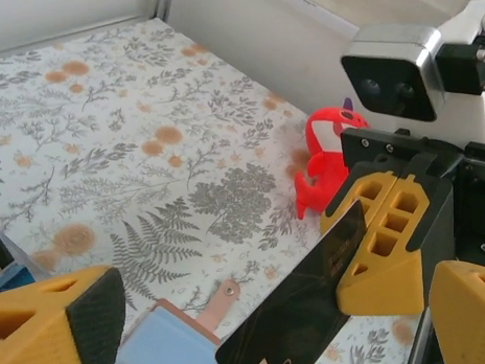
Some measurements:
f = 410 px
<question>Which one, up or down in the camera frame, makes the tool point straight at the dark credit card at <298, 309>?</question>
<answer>Down.</answer>
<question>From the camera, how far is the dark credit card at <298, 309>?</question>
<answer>About 15.8 cm.</answer>
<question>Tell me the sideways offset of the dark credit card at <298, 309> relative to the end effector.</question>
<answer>Right: 1.0 cm.</answer>
